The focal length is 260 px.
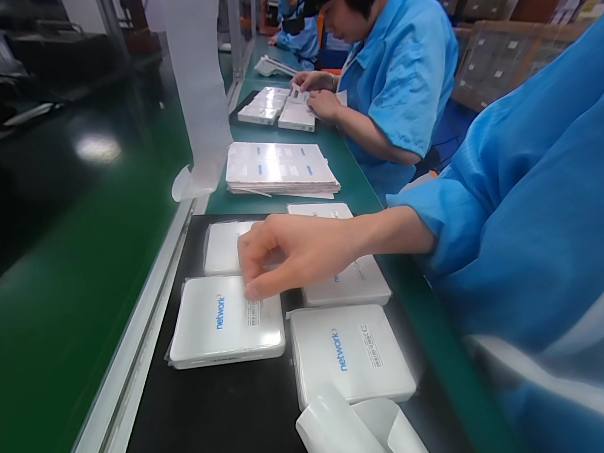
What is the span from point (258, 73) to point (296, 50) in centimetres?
125.1

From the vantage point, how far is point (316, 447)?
160 millimetres

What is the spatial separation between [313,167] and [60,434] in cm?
81.9

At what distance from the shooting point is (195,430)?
189mm

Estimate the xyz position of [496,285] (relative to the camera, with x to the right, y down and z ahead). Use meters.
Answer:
(0.176, 0.054, 0.232)

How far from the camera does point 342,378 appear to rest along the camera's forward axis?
206mm

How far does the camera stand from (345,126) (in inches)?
24.64

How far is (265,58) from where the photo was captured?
119.0 cm

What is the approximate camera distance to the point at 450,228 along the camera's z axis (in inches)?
10.73

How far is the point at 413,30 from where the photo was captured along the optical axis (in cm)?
52.6

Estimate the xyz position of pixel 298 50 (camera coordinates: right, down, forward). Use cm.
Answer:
(-2.7, -148.5, 215.1)

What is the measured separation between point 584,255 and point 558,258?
0.013m

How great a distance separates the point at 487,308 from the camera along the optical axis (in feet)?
0.818

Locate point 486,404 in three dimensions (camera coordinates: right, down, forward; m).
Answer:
(0.170, 0.164, 0.235)

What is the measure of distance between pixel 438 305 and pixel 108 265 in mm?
914

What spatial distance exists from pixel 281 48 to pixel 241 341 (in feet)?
8.016

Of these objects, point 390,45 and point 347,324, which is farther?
point 390,45

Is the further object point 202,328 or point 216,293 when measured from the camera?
point 216,293

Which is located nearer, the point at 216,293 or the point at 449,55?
the point at 216,293

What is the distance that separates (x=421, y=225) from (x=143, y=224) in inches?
35.87

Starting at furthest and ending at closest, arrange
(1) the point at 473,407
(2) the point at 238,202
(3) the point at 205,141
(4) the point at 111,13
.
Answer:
1. (4) the point at 111,13
2. (2) the point at 238,202
3. (1) the point at 473,407
4. (3) the point at 205,141

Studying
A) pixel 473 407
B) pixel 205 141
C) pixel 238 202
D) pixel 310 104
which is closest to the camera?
pixel 205 141

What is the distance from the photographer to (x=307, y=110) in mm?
749
